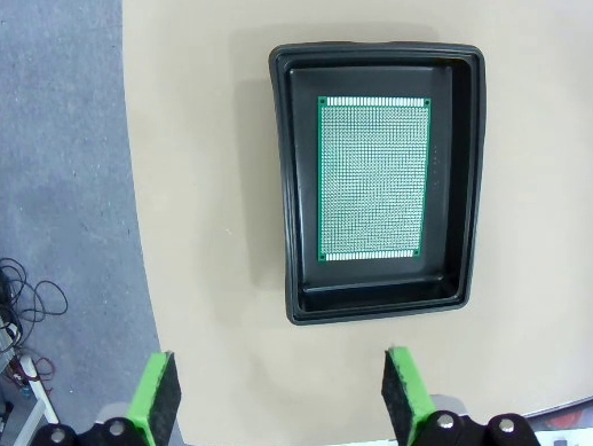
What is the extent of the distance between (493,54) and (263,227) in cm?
21.5

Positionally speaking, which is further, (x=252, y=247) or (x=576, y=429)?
(x=576, y=429)

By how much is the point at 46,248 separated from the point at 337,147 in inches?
50.84

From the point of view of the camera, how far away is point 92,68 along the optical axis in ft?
3.388

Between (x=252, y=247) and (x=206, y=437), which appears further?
(x=206, y=437)

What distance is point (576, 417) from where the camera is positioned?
0.583 meters

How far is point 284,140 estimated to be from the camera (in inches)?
9.60

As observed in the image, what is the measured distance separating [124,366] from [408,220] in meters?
1.427

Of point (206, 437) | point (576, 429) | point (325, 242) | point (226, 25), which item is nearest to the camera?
point (226, 25)

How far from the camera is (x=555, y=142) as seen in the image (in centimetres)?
28.6

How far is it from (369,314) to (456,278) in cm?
7.3

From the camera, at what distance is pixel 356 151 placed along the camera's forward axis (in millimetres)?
280

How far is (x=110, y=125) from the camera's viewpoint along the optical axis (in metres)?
1.097

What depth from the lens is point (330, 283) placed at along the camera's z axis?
0.314 m

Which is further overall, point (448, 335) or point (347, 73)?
point (448, 335)

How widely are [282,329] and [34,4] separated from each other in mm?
1243

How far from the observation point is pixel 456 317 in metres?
0.337

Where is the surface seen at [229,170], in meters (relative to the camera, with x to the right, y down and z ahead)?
(-0.046, -0.037, 0.282)

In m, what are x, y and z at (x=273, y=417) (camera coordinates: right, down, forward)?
(-0.022, 0.187, 0.366)

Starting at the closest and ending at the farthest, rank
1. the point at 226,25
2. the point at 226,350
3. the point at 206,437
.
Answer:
1. the point at 226,25
2. the point at 226,350
3. the point at 206,437

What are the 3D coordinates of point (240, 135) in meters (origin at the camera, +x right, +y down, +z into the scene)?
(-0.038, -0.059, 0.275)

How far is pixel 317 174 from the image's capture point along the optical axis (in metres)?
0.284

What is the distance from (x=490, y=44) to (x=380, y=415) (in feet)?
1.136
